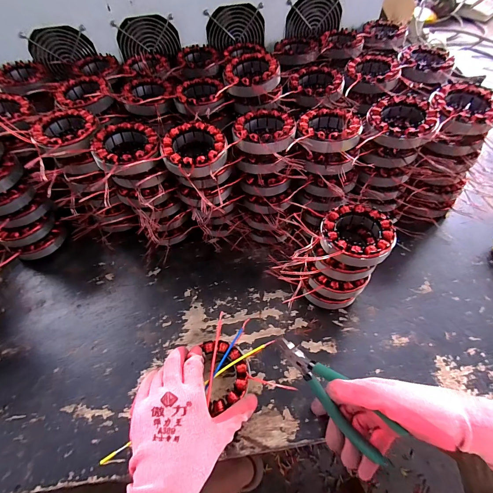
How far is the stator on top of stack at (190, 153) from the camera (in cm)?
37.9
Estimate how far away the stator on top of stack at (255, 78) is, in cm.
43.6
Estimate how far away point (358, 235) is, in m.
0.343
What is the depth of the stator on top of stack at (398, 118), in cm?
38.3
